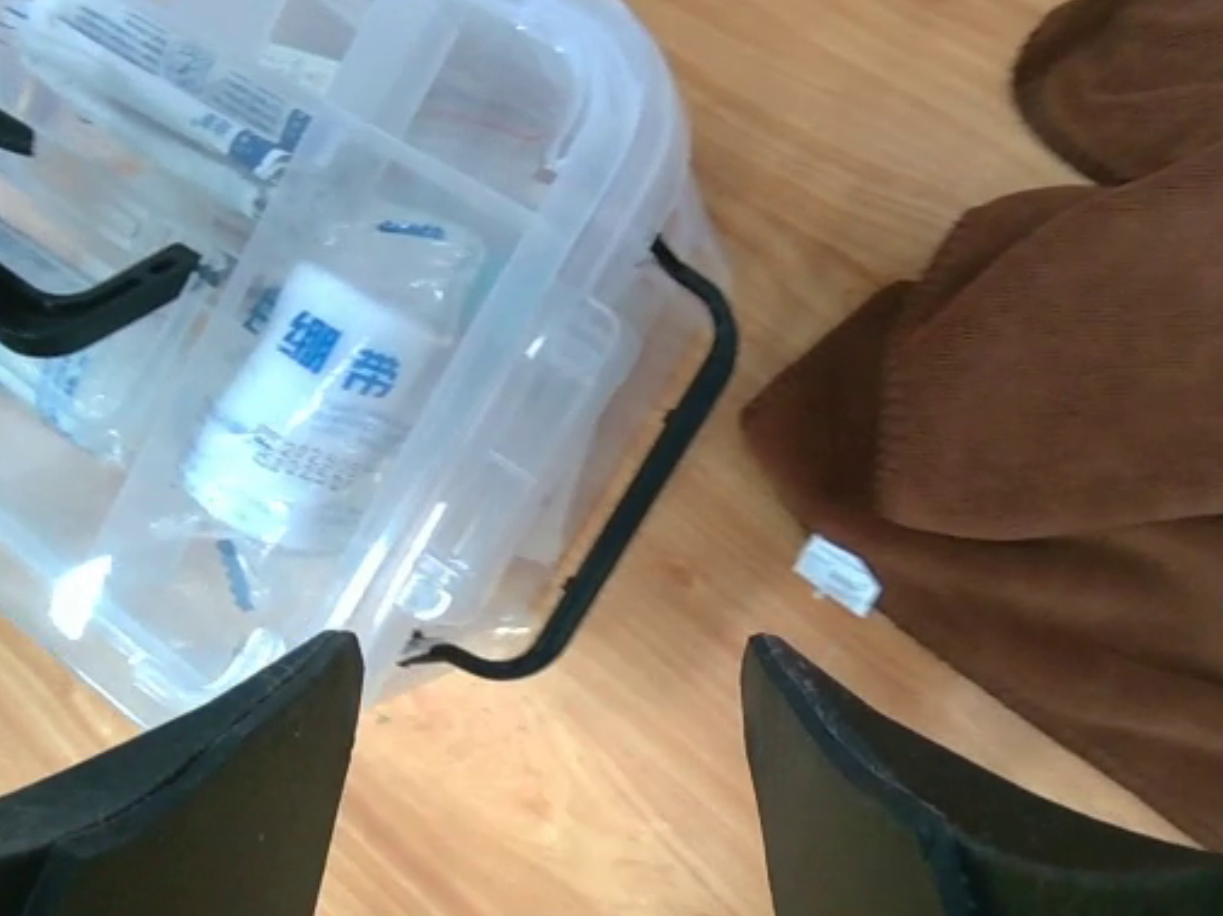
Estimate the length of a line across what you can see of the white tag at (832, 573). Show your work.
Real size ≈ 2.6 cm
Edge pixels: (800, 556), (878, 598)
Size in the image = √((878 - 800)² + (598 - 556)²) = 89 px
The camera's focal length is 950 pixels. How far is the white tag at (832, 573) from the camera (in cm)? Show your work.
Distance from the camera = focal length × real size / size in the image = 950 × 2.6 / 89 = 27.8 cm
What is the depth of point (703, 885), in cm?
29.4
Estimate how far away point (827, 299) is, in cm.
28.3
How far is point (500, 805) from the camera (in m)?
0.31
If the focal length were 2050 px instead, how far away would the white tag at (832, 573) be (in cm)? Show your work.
Distance from the camera = focal length × real size / size in the image = 2050 × 2.6 / 89 = 59.9 cm
